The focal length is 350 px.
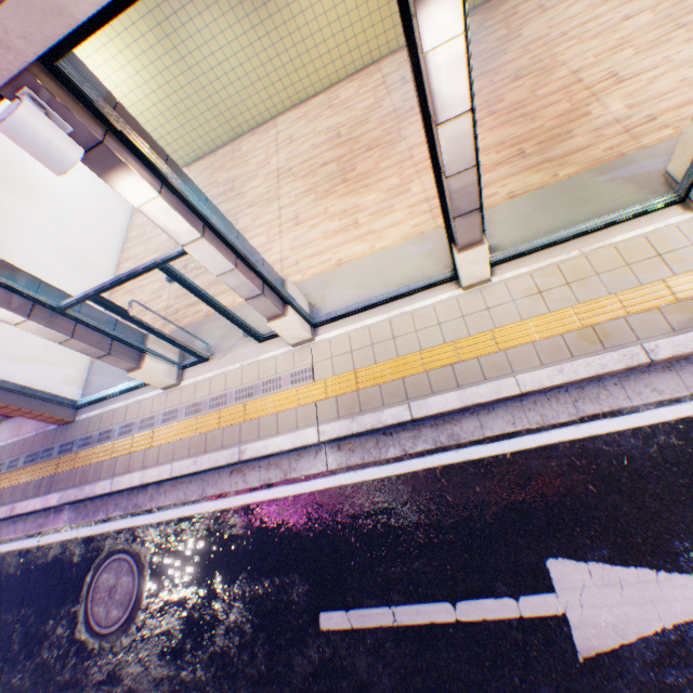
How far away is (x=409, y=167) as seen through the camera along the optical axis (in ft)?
22.2

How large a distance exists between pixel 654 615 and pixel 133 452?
7.47m

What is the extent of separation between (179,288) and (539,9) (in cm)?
982

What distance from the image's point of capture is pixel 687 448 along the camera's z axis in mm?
3604

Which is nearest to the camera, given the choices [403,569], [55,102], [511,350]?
[55,102]

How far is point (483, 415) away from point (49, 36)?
5.20m

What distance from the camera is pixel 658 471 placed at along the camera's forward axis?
11.9 ft

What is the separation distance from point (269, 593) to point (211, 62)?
36.5 ft

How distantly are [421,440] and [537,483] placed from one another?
4.59 feet

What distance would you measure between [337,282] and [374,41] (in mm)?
6744

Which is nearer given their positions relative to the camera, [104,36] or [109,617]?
[109,617]

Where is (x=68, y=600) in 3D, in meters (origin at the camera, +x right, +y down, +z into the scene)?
(-4.63, 4.24, 5.78)

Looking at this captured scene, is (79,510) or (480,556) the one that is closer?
(480,556)

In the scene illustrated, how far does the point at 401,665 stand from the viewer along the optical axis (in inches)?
148

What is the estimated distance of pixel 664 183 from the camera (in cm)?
467

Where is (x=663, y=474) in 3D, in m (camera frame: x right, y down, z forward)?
(3.28, 1.33, 3.59)

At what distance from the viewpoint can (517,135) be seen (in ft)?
19.8

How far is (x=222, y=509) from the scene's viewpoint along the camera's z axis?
539cm

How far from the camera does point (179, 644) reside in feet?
15.6

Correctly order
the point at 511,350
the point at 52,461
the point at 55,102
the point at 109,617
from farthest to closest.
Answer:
the point at 52,461
the point at 109,617
the point at 511,350
the point at 55,102

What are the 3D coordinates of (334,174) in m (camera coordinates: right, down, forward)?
(-0.27, -3.76, 7.59)

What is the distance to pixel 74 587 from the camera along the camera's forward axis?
5.85 meters

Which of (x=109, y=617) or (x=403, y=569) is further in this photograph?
(x=109, y=617)
